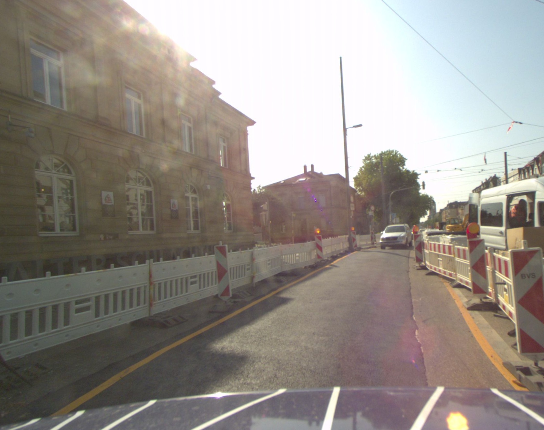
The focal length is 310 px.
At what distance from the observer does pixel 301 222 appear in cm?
5303

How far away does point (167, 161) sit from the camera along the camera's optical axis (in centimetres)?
1669

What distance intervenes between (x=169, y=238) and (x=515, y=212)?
1489 centimetres

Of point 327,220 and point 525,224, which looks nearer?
point 525,224

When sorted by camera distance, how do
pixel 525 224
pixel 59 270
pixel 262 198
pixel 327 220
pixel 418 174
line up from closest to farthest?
1. pixel 525 224
2. pixel 59 270
3. pixel 262 198
4. pixel 327 220
5. pixel 418 174

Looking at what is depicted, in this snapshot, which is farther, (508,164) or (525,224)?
(508,164)

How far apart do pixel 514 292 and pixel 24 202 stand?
42.9 feet

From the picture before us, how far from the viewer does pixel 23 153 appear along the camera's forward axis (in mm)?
11434

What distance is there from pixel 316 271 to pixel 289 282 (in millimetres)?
2042

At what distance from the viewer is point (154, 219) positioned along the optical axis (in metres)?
15.9

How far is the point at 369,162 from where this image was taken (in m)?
59.3

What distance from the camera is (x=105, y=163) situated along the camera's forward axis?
1374 cm

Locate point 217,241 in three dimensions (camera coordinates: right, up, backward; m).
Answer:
(-3.01, -1.63, -19.52)

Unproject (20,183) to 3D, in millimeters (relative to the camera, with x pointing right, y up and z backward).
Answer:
(-7340, 895, -11245)

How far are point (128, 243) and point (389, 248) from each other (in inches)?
649

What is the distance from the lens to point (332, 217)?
49.2m

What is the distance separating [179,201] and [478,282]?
48.5 feet

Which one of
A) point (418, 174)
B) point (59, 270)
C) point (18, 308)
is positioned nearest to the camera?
point (18, 308)

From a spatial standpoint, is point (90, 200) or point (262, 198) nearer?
point (90, 200)

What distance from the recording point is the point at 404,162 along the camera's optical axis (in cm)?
5998

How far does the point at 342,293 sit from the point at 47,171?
35.3ft

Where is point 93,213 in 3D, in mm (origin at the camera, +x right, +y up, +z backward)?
(-6336, 9, -13129)

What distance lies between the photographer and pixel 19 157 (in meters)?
11.3
